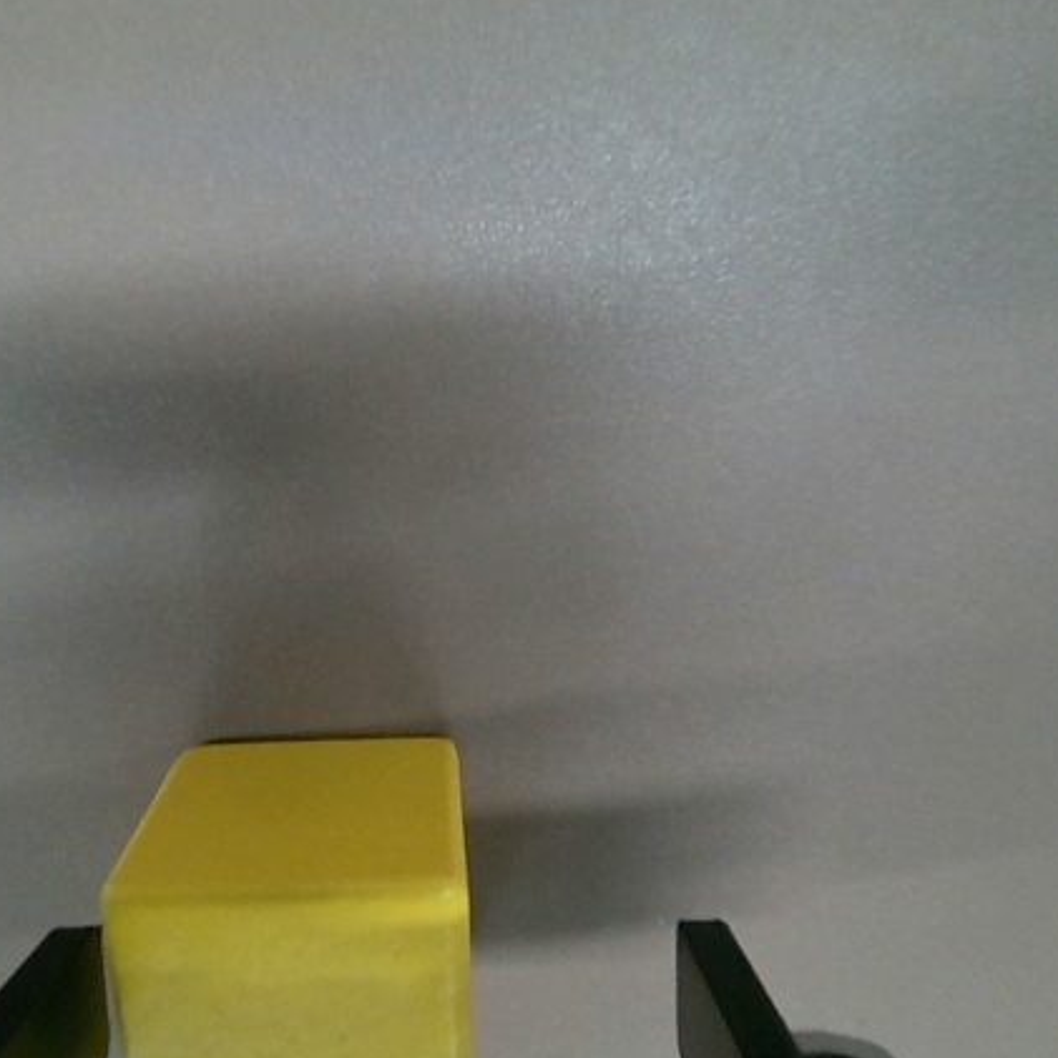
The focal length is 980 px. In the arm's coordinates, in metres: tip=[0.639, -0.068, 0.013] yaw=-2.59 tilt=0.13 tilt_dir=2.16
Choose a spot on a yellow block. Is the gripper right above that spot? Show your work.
Yellow block: at (285, 895)
Spot straight below the gripper: (392, 941)
Gap right in the picture ≈ -0.012 m
Gap up in the picture ≈ 0.028 m
Picture right, in the arm's axes = (cos(yaw), sin(yaw)) = (cos(-2.59), sin(-2.59)) = (-0.852, -0.524)
Picture up, in the arm's axes = (-sin(yaw), cos(yaw)) = (0.524, -0.852)
Move = gap right × picture right + gap up × picture up = -0.012 × (-0.852, -0.524) + 0.028 × (0.524, -0.852) = (0.025, -0.018) m
New position = tip + move = (0.639, -0.068) + (0.025, -0.018) = (0.664, -0.086) m
Length of the move = √(0.025² + (-0.018)²) = 0.031 m
Lined up (within 0.02 m)? 0.031 ≥ 0.02, so no
